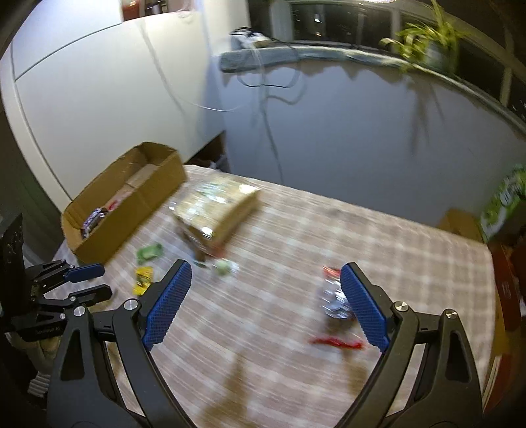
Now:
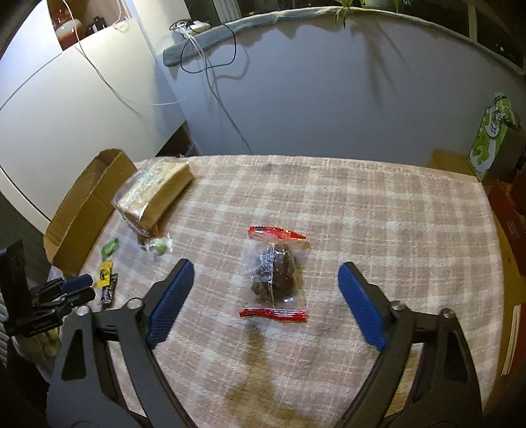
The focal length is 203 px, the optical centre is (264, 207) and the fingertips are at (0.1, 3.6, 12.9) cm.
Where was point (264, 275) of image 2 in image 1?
[338, 312]
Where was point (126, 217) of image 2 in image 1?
[188, 230]
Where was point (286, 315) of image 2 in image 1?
[350, 344]
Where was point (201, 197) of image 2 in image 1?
[267, 226]
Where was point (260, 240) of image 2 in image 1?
[333, 280]
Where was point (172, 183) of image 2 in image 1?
[241, 206]
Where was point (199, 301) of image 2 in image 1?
[267, 327]
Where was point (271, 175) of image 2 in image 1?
[337, 220]
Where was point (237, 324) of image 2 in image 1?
[303, 350]
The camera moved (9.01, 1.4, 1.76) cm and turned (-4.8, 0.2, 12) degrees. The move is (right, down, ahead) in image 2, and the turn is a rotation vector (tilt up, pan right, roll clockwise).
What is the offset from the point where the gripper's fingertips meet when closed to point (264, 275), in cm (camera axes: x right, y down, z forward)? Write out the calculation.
Same point in image 1: (338, 312)
Lens distortion: too large to triangulate
Depth by eye ≈ 15.5 cm
Right of the camera ≈ 0.1 cm
Down from the camera ≈ 5.4 cm
Offset = (right, down, depth) − fingertips = (0.1, 5.4, 15.5) − (0.1, 3.6, 12.9) = (0.0, 1.8, 2.6) cm
Would the fingertips close on that exact spot? no
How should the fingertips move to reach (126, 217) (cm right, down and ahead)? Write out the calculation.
Same point in image 1: (188, 230)
Lens distortion: too large to triangulate
Depth by eye ≈ 21.7 cm
Right of the camera ≈ -17.7 cm
Down from the camera ≈ 1.3 cm
Offset = (right, down, depth) − fingertips = (-17.7, 1.3, 21.7) − (0.1, 3.6, 12.9) = (-17.8, -2.3, 8.8) cm
Would the fingertips close on that exact spot? no
